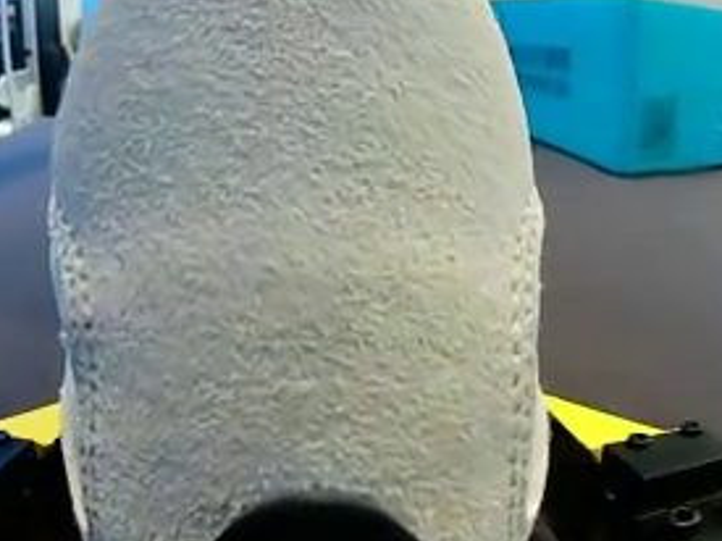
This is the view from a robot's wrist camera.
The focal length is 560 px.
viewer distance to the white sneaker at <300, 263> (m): 0.05
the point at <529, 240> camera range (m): 0.06
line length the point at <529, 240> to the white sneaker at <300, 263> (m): 0.03
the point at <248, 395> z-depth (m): 0.05
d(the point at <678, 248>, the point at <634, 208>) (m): 0.06
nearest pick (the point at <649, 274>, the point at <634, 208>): point at <649, 274>
